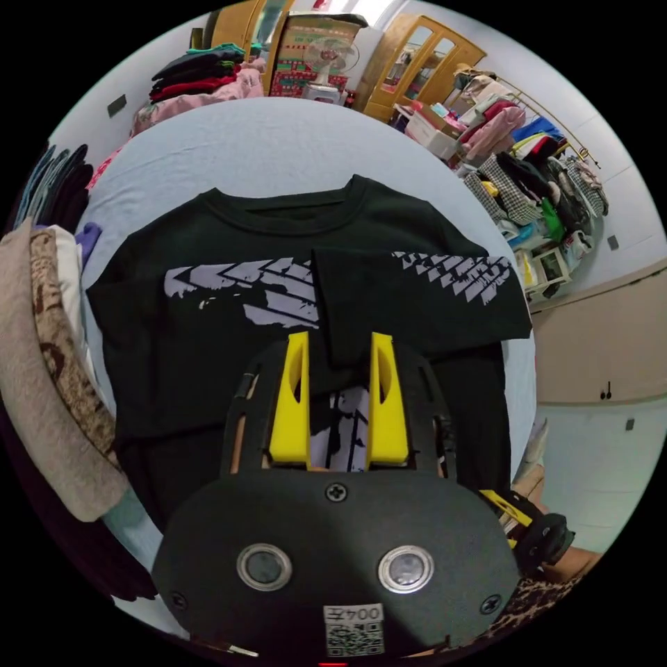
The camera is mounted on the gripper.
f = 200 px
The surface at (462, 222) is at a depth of 30.0 centimeters.
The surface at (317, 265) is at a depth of 19.2 centimeters.
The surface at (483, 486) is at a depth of 22.9 centimeters.
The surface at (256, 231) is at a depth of 18.8 centimeters.
